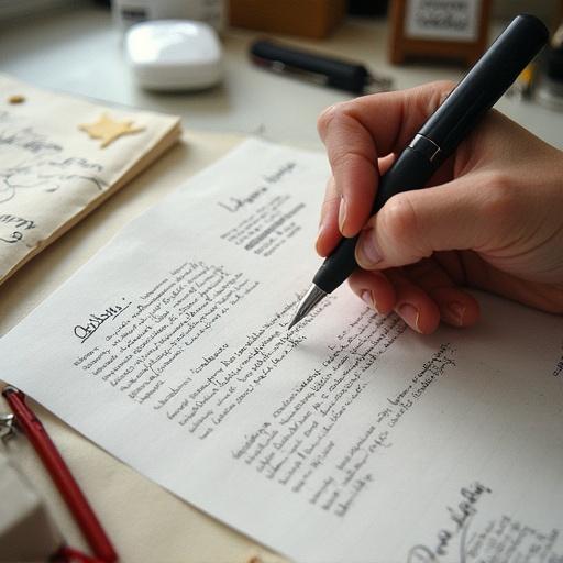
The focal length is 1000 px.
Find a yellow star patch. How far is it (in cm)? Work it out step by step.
Position in the image: (109, 129)
Edge pixels: (79, 129), (143, 129)
Size in the image = 143 - 79 = 64 px
Real size ~ 3.2 cm
Depth = focal length * real size / size in the image = 1000 * 3.2 / 64 = 50.0 cm
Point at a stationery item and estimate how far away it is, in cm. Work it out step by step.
Position in the image: (439, 139)
Edge pixels: (289, 326), (538, 20)
Size in the image = sqrt((538 - 289)**2 + (326 - 20)**2) = 395 px
Real size ~ 15.6 cm
Depth = focal length * real size / size in the image = 1000 * 15.6 / 395 = 39.5 cm
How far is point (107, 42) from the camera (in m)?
0.629
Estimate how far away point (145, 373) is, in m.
0.379
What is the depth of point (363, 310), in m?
0.417
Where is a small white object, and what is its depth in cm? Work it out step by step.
Position in the image: (174, 54)
Edge pixels: (125, 47), (220, 61)
Size in the image = sqrt((220 - 125)**2 + (61 - 47)**2) = 96 px
Real size ~ 5.3 cm
Depth = focal length * real size / size in the image = 1000 * 5.3 / 96 = 55.2 cm
